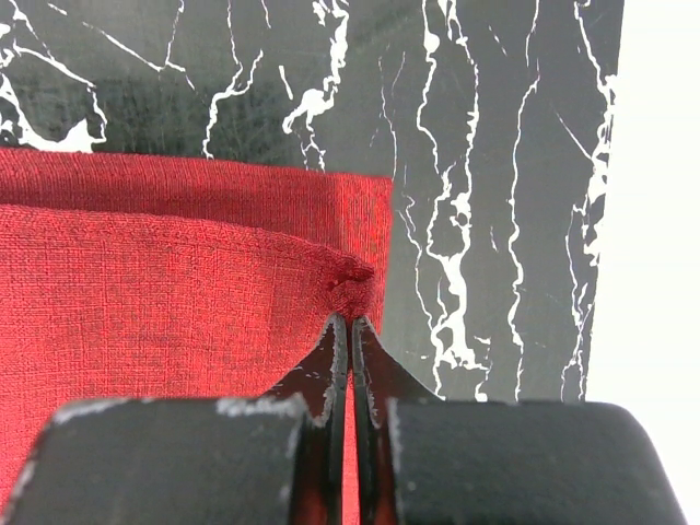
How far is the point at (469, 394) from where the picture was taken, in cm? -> Looks like 22.7 centimetres.
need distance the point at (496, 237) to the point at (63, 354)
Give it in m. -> Around 0.185 metres.
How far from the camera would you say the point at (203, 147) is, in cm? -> Looks like 15.0 centimetres.
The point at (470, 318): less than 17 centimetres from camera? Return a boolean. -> false
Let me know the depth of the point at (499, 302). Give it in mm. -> Roughly 220 millimetres from the viewpoint.
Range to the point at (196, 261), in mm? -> Maybe 145 millimetres.
